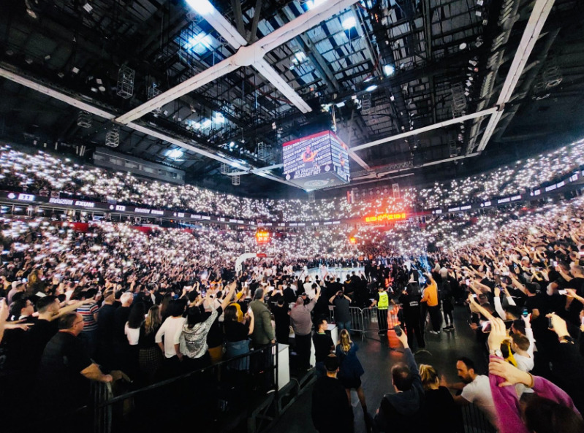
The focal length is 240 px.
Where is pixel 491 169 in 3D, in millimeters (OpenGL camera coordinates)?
(11965, 2805, -14133)

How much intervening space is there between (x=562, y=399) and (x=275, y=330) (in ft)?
12.5

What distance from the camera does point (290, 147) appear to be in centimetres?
716

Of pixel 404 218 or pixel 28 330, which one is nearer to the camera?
pixel 28 330

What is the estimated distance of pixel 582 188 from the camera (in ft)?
32.2

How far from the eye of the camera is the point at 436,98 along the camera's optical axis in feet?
31.7

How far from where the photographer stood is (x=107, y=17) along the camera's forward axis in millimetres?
5656

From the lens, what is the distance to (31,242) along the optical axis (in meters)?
9.93

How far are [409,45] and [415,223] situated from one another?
1551cm

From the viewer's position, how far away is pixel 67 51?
21.1ft

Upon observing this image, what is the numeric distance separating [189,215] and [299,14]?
1127cm

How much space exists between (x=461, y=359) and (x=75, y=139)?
14.2m

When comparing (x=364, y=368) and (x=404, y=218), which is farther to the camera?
(x=404, y=218)

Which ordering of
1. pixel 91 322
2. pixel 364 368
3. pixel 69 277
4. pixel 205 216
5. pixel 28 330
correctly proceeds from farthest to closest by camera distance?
pixel 205 216, pixel 69 277, pixel 364 368, pixel 91 322, pixel 28 330

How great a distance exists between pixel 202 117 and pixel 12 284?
761 centimetres

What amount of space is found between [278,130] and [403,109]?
4764mm

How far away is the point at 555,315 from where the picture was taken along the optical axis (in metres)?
2.47

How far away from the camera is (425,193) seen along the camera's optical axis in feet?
56.3

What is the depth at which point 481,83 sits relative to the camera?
18.8 feet

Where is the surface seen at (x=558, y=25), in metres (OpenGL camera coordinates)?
(5.10, 3.66, -4.52)

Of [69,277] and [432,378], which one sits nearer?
[432,378]

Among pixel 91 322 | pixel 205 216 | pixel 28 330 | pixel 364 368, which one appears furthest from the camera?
pixel 205 216

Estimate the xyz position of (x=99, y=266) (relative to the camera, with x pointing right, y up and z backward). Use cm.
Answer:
(-923, -239, -1132)
